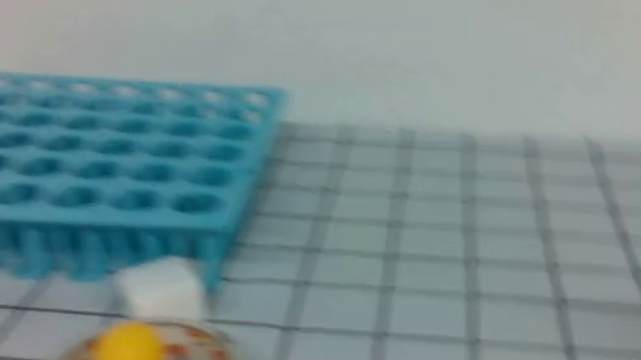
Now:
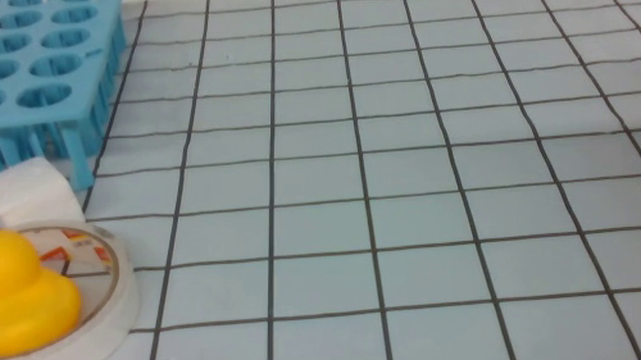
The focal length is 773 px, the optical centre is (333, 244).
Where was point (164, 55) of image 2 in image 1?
[300, 175]
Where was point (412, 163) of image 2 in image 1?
[522, 313]
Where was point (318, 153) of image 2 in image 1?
[431, 288]
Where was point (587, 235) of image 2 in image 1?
out of view
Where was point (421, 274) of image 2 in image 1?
out of view
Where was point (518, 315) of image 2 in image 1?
out of view
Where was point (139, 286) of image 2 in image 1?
out of view
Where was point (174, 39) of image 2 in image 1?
[311, 160]
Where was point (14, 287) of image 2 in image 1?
out of view
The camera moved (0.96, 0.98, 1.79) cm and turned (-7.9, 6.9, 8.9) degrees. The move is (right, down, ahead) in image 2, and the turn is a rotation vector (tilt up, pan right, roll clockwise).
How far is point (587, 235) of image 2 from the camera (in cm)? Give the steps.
Match in image 1: out of view, so can't triangulate
Depth by eye ≈ 35.3 cm
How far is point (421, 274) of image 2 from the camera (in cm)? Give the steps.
Match in image 1: out of view, so can't triangulate
Depth by eye ≈ 33.8 cm
